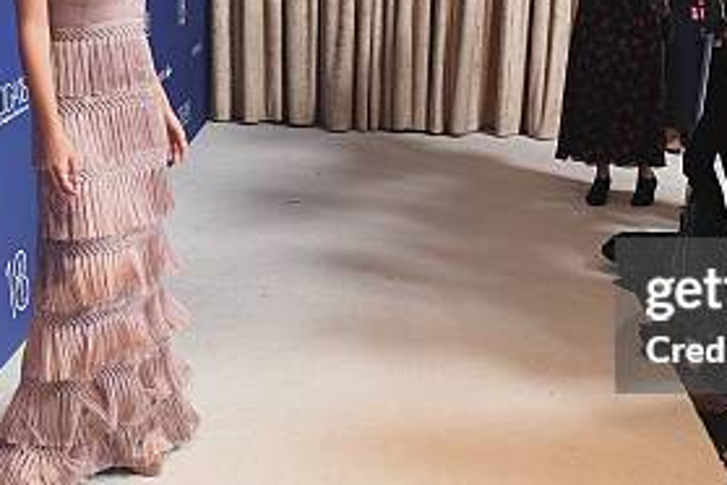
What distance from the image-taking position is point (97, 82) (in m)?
2.21

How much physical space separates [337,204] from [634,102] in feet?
3.65

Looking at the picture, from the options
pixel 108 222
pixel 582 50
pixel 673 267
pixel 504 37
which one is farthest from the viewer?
pixel 504 37

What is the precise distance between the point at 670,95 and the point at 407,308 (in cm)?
150

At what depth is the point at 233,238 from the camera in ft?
12.6

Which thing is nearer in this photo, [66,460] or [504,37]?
[66,460]

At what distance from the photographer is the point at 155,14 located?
4.32 m

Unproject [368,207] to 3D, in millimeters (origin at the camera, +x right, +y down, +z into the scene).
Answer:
(21, -126, 4216)

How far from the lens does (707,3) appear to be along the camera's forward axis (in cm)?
341

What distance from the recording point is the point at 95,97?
7.25 feet

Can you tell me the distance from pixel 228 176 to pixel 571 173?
1.37 m

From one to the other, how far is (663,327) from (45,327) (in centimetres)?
168

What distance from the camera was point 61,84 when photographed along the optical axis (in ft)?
7.13

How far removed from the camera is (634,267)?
3.57m

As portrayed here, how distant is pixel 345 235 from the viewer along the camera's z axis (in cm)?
390

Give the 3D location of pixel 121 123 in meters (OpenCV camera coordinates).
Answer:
(-0.45, -0.22, 2.26)

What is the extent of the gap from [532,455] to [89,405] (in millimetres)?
914

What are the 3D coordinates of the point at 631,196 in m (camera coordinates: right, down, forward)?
(1.00, -0.17, 4.37)

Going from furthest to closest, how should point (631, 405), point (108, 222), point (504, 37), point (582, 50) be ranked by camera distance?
1. point (504, 37)
2. point (582, 50)
3. point (631, 405)
4. point (108, 222)

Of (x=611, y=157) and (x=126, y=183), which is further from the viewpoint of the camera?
(x=611, y=157)

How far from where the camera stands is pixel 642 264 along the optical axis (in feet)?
11.7

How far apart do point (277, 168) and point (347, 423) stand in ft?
7.09
